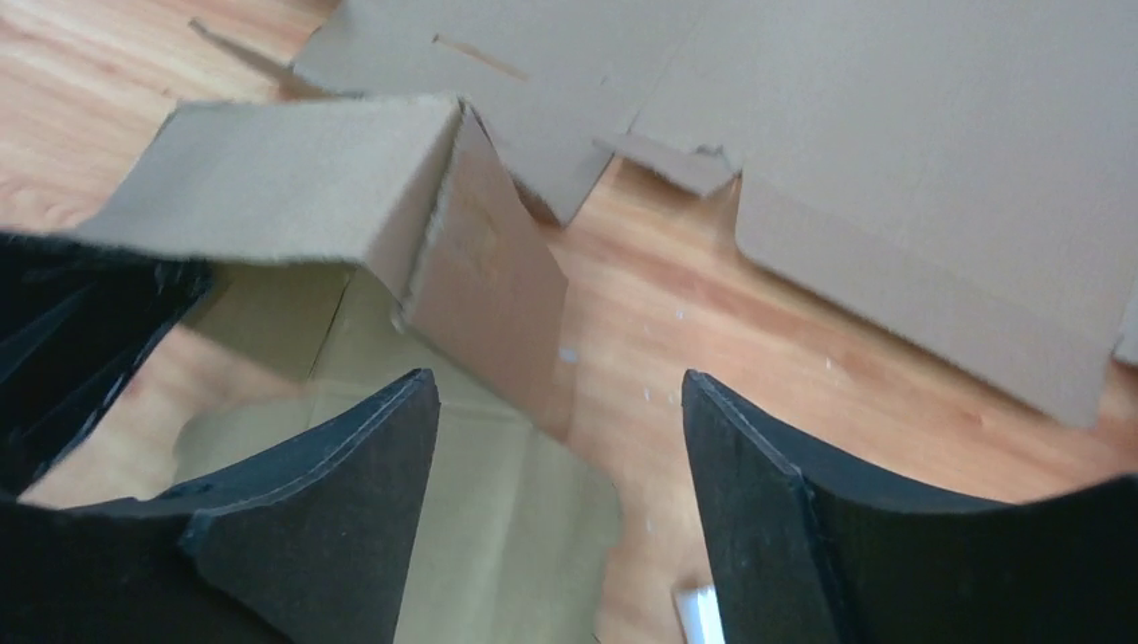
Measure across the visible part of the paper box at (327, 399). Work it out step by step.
Physical size ≈ 18.1 cm
Edge pixels: (179, 467), (565, 290)
Size in pixels = √((565 - 179)² + (467 - 290)²) = 425 px
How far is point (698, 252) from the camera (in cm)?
27.1
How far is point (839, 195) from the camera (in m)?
0.28
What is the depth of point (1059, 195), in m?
0.28
